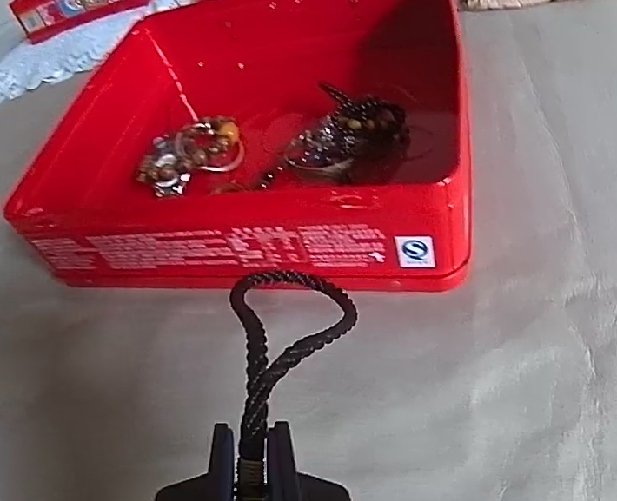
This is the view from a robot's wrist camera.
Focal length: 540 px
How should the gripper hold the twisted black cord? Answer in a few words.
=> Pinch it firmly between the jaws.
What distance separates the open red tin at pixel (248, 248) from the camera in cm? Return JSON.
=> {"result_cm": 24.5}
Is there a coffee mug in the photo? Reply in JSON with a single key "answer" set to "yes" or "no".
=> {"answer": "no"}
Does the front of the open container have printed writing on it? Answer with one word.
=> Yes
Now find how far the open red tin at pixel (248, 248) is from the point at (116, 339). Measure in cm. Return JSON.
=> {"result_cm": 9.7}
